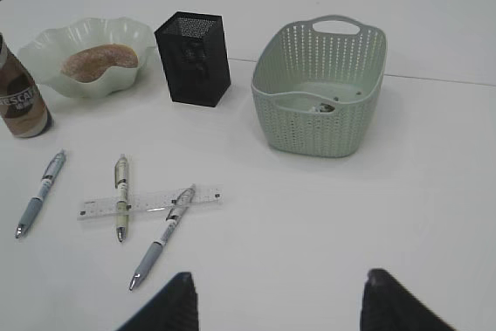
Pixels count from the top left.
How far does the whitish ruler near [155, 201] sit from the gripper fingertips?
about 401 millimeters
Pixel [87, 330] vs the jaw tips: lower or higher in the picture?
lower
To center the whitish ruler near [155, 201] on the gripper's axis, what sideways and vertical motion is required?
left: 134 millimeters / down: 141 millimeters
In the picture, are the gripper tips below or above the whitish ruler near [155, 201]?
below
